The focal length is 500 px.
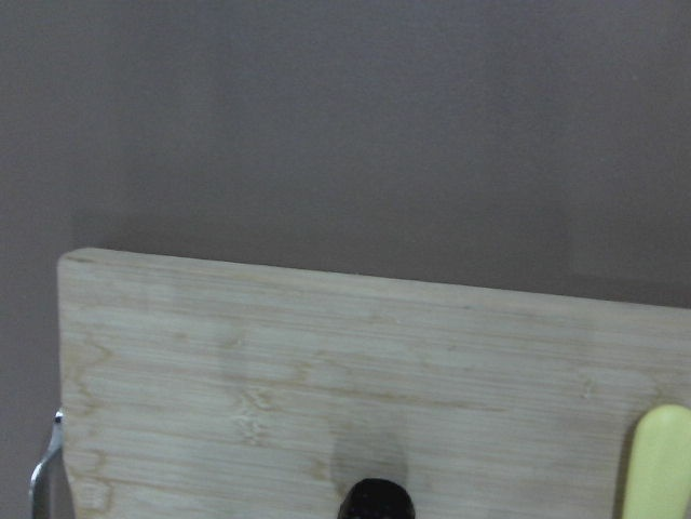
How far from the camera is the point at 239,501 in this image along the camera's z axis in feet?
0.60

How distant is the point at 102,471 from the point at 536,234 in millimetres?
183

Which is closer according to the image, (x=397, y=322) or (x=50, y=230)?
(x=397, y=322)

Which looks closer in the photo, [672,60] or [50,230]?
[672,60]

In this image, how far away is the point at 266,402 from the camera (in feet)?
0.58

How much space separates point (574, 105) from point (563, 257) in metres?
0.05

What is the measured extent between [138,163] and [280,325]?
0.265 ft

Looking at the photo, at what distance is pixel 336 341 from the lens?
0.17 meters

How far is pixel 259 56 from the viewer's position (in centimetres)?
17.6

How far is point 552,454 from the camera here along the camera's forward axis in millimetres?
173

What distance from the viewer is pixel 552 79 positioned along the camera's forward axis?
6.68 inches

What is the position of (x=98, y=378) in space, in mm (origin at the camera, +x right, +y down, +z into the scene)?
(-90, 44, 181)

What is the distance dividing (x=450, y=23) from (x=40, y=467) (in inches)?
9.12

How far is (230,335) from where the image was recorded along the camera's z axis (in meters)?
0.17

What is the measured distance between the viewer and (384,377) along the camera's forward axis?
17.3 centimetres

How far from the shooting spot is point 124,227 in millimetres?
190

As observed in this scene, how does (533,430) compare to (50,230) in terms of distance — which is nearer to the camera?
(533,430)

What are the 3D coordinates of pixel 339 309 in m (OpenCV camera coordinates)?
(-0.003, 0.018, 0.171)

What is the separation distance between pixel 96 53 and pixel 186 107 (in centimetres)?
3.8

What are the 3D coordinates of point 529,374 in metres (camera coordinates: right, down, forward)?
(0.062, 0.040, 0.170)

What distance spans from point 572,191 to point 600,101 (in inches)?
1.24
